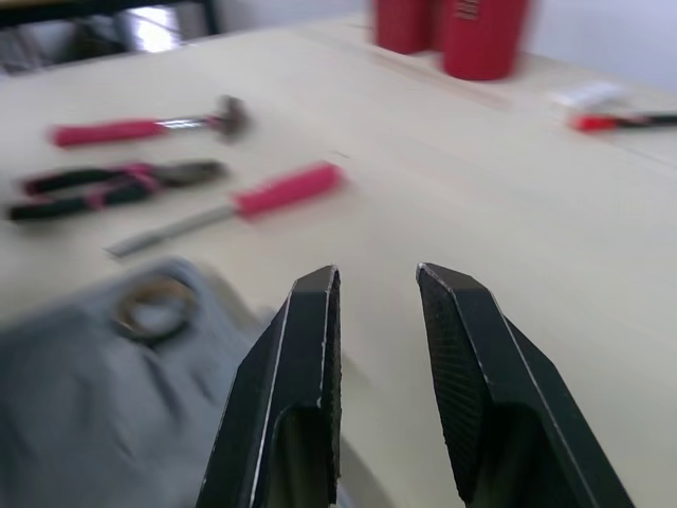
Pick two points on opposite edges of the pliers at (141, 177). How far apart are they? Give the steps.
Physical span: about 15.0 cm
Edges: (30, 200), (217, 162)
Span in the image = sqrt((217 - 30)^2 + (200 - 162)^2) = 191 px
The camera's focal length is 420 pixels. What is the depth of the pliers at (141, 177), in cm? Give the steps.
Distance from the camera = focal length * physical span / span in the image = 420 * 15.0 / 191 = 33.0 cm
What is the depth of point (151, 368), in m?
0.206
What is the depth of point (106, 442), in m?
0.178
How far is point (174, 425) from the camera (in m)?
0.184
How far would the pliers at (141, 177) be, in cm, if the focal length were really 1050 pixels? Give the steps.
Distance from the camera = focal length * physical span / span in the image = 1050 * 15.0 / 191 = 82.5 cm
